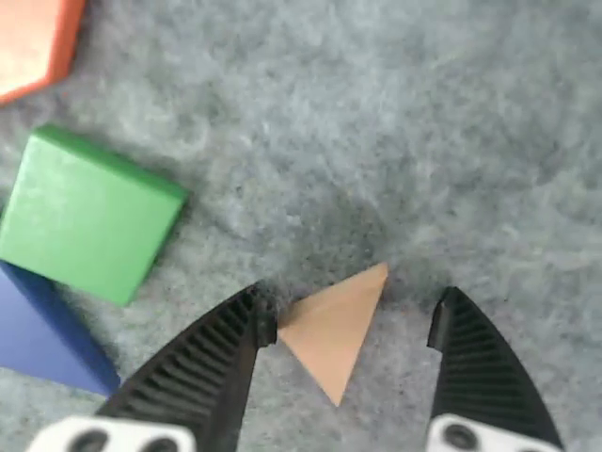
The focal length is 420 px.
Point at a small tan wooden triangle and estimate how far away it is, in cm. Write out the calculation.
Pixel: (334, 332)
Opposite edges: (290, 307), (365, 336)
Size in the image = √((365 − 290)² + (336 − 307)²) = 80 px
Physical size ≈ 2.3 cm
Depth = focal length × physical size ÷ size in the image = 420 × 2.3 ÷ 80 = 12.1 cm
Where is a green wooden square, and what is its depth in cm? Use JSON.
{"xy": [89, 217], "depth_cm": 10.3}
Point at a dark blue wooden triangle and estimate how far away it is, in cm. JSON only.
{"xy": [41, 345], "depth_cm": 12.1}
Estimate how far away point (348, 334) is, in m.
0.12
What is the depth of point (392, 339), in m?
0.13
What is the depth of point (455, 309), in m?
0.11
